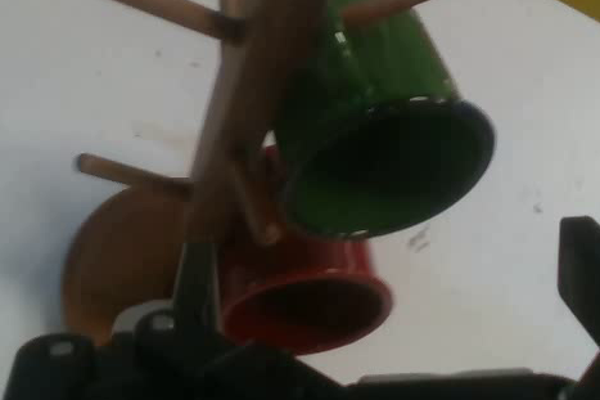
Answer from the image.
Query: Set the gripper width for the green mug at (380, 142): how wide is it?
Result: 7.4 centimetres
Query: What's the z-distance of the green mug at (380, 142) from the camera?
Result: 36.3 centimetres
